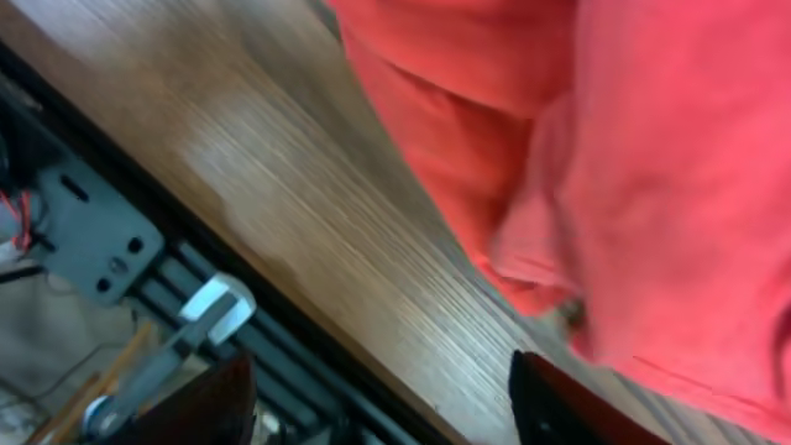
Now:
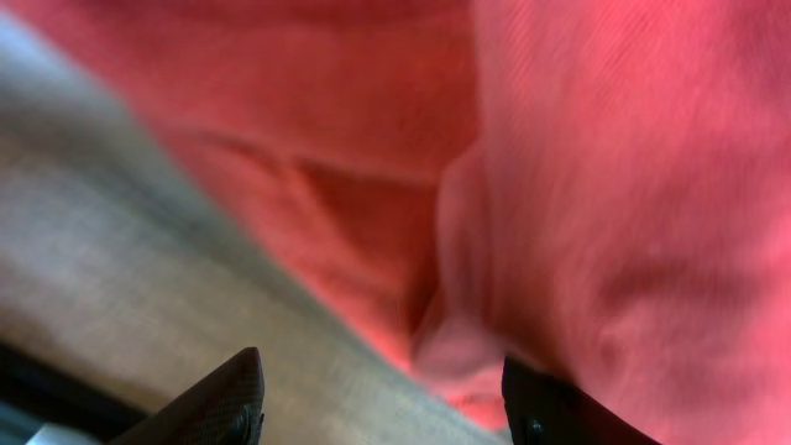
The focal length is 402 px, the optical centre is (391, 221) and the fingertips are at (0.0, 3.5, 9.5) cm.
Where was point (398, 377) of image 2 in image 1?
[471, 264]
